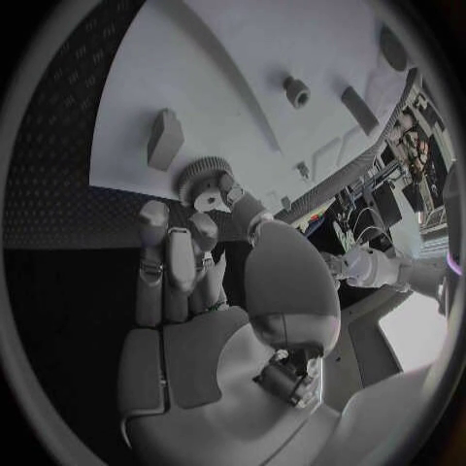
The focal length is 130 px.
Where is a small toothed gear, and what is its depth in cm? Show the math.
Location: (203, 175)
Endpoints: (178, 191), (230, 167)
Apparent size = sqrt((230 - 178)^2 + (191 - 167)^2) = 57 px
Real size: about 5.3 cm
Depth = focal length * real size / apparent size = 130 * 5.3 / 57 = 12.1 cm
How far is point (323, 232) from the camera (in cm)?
224.7
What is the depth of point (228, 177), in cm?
11.1
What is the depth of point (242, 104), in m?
0.08
